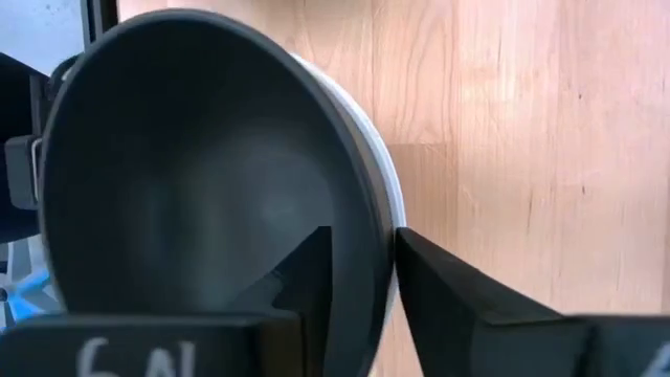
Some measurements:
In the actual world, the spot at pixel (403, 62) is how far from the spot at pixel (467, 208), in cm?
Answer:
8.7 cm
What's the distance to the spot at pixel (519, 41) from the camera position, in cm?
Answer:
16.8 cm
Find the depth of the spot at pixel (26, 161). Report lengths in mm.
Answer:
202 mm
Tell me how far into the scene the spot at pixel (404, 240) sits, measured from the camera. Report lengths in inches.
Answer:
3.8 in
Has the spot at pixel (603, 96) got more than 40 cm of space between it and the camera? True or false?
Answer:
false
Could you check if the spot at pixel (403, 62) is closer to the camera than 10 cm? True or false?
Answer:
false
